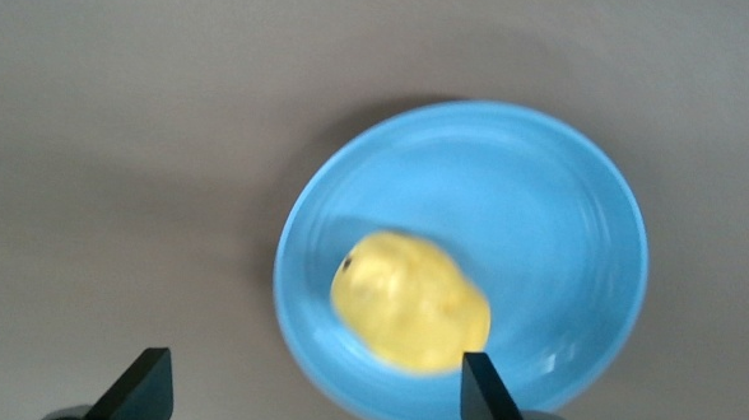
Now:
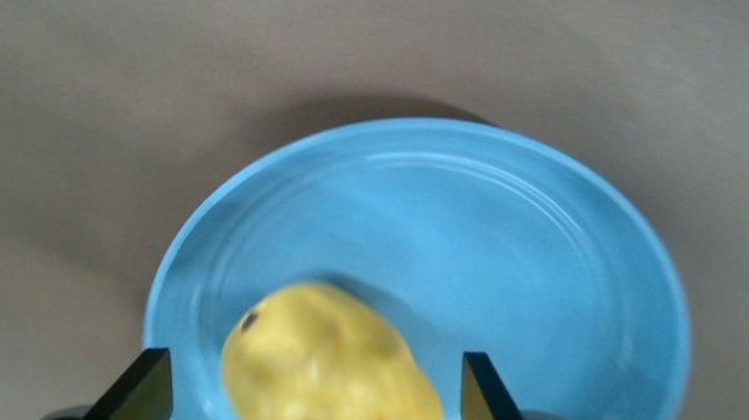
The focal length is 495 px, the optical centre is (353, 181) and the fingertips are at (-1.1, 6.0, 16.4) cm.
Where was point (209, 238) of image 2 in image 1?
[307, 216]
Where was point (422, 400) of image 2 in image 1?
[473, 294]
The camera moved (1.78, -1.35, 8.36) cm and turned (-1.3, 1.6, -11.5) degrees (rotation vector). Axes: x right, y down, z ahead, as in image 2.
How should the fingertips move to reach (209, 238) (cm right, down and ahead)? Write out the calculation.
Same point in image 1: (307, 216)
Lens distortion: small
With the camera's turn undone = (307, 216) rotated by (1.3, -1.6, 11.5) degrees = (288, 194)
Disparity in x = 288 - 209 = 79 px
Pixels from centre = 288 - 353 = -65 px
Depth = (focal length * move right - pixels from centre * move ahead) / disparity = (495 * 1.78 - (-65) * 8.36) / 79 = (881.1 - (-543.4)) / 79 = 1424.5 / 79 = 18.0 cm
Right of the camera = (x - centre x) * depth / focal length = (209 - 353) * 18.0 / 495 = -5.2 cm
Down from the camera = (y - centre y) * depth / focal length = (238 - 181) * 18.0 / 495 = 2.1 cm
Offset = (right, down, depth) - fingertips = (-5.2, 2.1, 18.0) - (-1.1, 6.0, 16.4) = (-4.1, -3.9, 1.6) cm
Between the fingers? no
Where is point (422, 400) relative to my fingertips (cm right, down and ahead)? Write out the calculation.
Same point in image 1: (473, 294)
Lens distortion: small
With the camera's turn undone = (473, 294) rotated by (1.3, -1.6, 11.5) degrees = (434, 302)
Disparity in y = 302 - 400 = -98 px
Pixels from centre = 302 - 181 = 121 px
Depth = (focal length * move down - pixels from centre * move ahead) / disparity = (495 * (-1.35) - 121 * 8.36) / (-98) = (-668.25 - 1011.56) / (-98) = -1679.81 / (-98) = 17.1 cm
Right of the camera = (x - centre x) * depth / focal length = (422 - 353) * 17.1 / 495 = 2.4 cm
Down from the camera = (y - centre y) * depth / focal length = (400 - 181) * 17.1 / 495 = 7.6 cm
Offset = (right, down, depth) - fingertips = (2.4, 7.6, 17.1) - (-1.1, 6.0, 16.4) = (3.5, 1.6, 0.7) cm
Between the fingers? maybe
